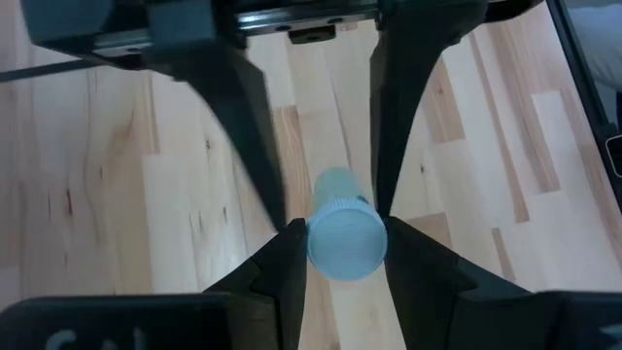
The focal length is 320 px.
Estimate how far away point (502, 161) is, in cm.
34.2
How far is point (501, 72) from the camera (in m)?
0.361
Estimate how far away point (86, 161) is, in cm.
33.9
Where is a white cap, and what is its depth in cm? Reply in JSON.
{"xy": [346, 228], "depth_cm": 9.9}
